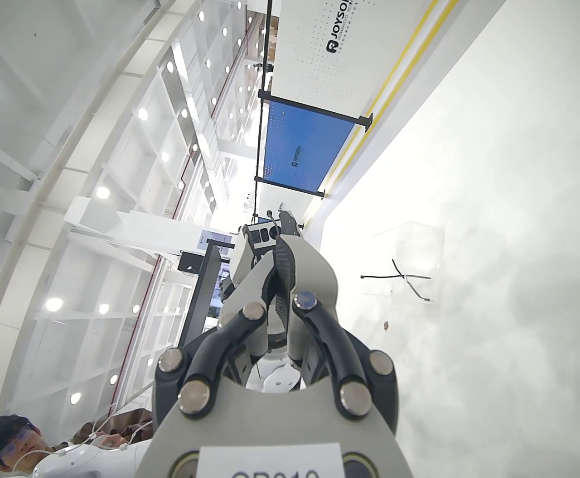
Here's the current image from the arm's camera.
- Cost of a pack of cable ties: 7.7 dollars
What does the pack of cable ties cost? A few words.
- 7.7 dollars
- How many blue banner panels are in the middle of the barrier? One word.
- One
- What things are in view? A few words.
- Gripper, black ties, clear bag, banners, person, ceiling lights
- Is the camera more than 20 cm away from the small brown scrap at x=386, y=326? Yes or no?
- Yes.
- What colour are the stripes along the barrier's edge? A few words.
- Yellow
